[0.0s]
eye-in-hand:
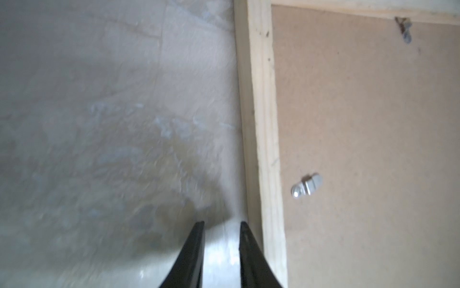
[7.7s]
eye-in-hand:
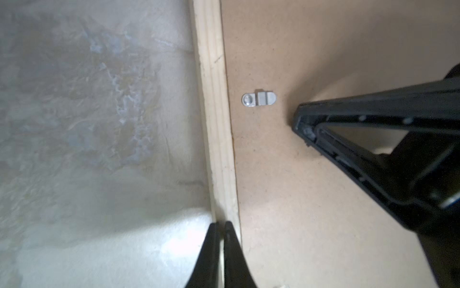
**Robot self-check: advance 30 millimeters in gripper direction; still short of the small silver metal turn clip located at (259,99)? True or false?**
true

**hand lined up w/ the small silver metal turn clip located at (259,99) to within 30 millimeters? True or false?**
false

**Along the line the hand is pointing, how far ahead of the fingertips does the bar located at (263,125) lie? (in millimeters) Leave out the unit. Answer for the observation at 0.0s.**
29

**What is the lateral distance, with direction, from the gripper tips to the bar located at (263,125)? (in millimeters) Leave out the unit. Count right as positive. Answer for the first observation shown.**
+27

